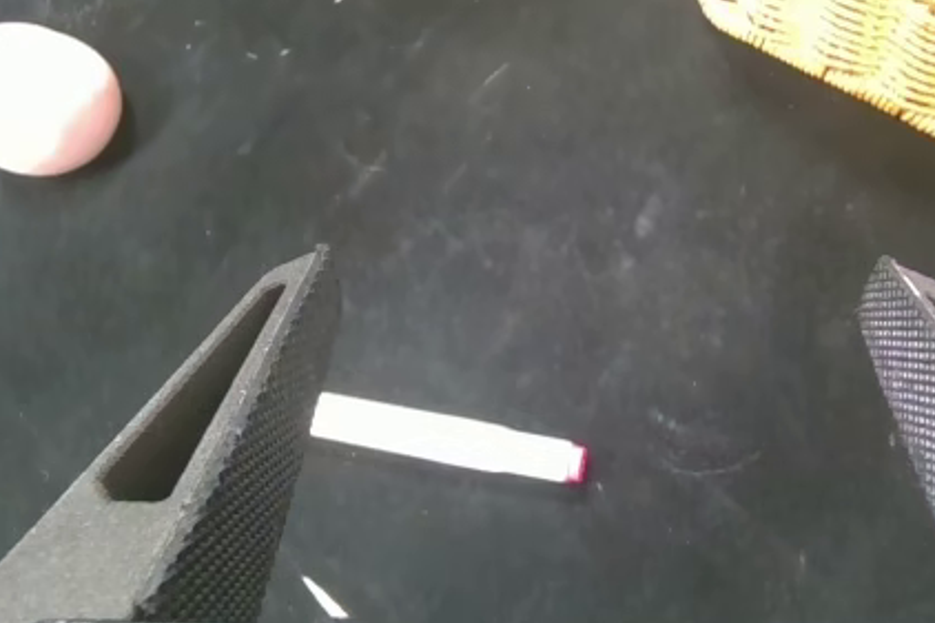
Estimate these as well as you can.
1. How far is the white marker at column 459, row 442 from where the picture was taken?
around 25.8 centimeters
